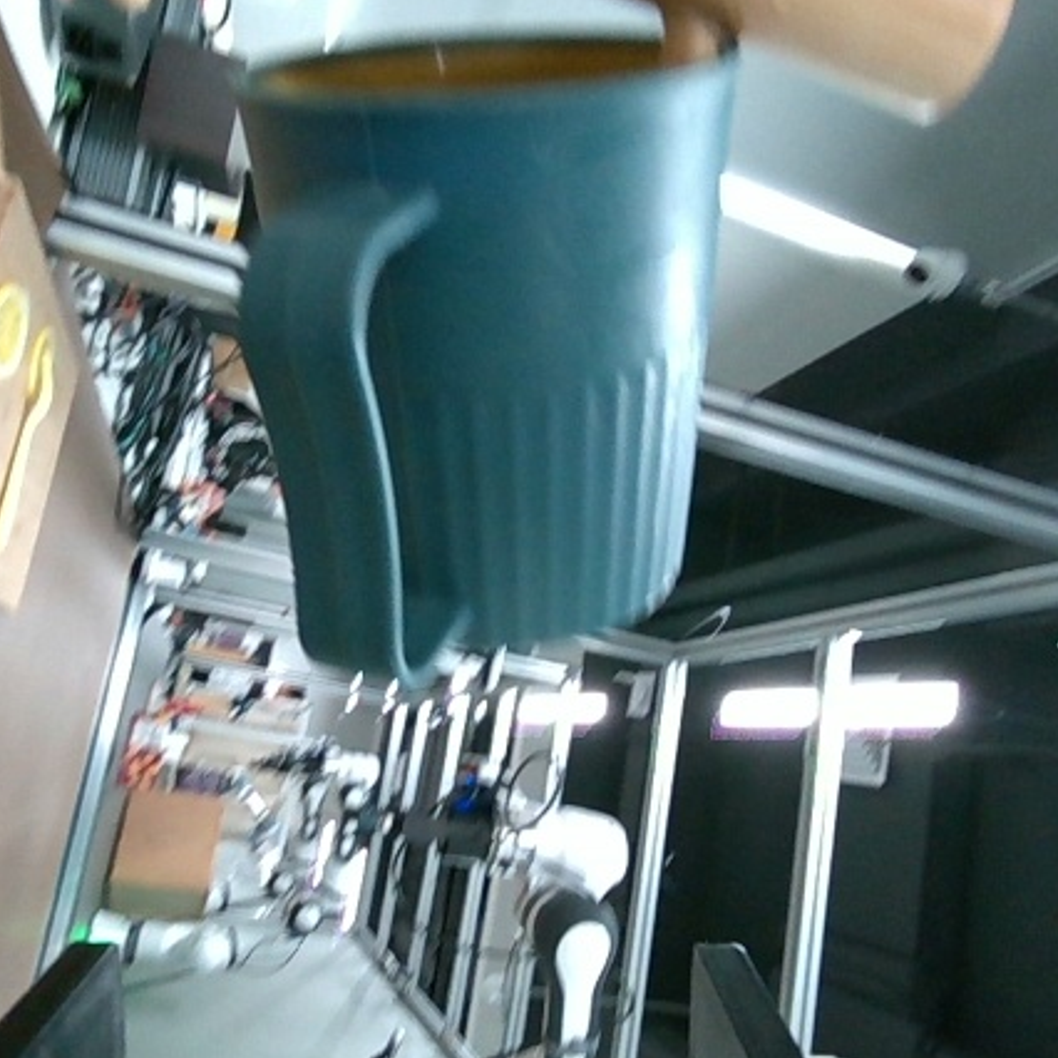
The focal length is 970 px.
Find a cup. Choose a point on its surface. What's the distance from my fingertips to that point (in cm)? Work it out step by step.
Where the fingertips would meet: pixel (414, 960), depth: about 16.4 cm
Cup: pixel (475, 299), depth: about 16.1 cm
Forward = object depth - fingertip depth = 16.1 - 16.4 = -0.3 cm
Right of the fingertips: about 1.0 cm
Down from the fingertips: about -11.2 cm
Total distance = sqrt(forward^2 + right^2 + down^2) = sqrt((-0.3)^2 + 1.0^2 + (-11.2)^2) = 11.2 cm
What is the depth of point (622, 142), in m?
0.152
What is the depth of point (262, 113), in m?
0.154
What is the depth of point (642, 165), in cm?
15.4
